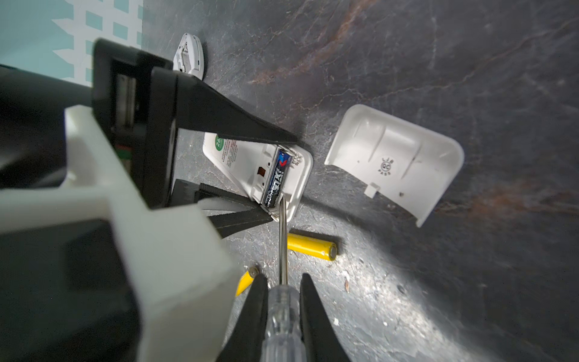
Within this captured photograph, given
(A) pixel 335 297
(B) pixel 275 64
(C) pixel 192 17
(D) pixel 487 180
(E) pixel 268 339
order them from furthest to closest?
1. (C) pixel 192 17
2. (B) pixel 275 64
3. (A) pixel 335 297
4. (D) pixel 487 180
5. (E) pixel 268 339

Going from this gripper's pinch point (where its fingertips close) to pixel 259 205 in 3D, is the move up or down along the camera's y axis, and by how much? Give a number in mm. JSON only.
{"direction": "up", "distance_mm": 27}

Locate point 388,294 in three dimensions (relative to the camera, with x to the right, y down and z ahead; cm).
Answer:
(5.4, 6.0, 10.6)

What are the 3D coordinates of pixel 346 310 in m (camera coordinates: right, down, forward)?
(0.038, 0.078, 0.123)

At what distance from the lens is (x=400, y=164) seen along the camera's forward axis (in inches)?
3.95

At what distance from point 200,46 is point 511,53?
0.894 feet

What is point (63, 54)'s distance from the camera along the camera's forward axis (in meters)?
0.48

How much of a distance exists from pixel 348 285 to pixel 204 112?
12.1 centimetres

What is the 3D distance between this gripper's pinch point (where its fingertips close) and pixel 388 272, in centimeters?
5.7

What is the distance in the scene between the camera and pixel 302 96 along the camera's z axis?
14.5 cm

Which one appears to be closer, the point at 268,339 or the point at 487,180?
the point at 268,339

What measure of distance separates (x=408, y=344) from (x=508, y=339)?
39mm

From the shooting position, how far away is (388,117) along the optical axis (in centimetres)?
9.2

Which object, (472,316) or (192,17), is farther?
(192,17)

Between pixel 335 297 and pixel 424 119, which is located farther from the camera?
pixel 335 297

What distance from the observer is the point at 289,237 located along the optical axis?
5.72 inches

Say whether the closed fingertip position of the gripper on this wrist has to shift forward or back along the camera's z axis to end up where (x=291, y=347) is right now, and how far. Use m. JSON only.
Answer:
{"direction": "back", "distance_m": 0.037}

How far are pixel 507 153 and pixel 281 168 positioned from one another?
10.9 cm

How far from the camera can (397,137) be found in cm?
9.8

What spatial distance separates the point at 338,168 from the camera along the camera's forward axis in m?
0.13

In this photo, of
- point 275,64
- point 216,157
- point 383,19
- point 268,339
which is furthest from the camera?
point 216,157

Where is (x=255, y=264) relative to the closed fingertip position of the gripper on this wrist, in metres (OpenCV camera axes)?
(-0.025, 0.027, 0.090)

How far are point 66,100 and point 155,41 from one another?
427mm

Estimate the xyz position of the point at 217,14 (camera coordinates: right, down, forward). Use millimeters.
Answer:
(-76, -168, 229)

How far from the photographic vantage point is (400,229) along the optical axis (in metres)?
0.10

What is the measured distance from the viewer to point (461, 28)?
0.09m

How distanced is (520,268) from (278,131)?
0.393ft
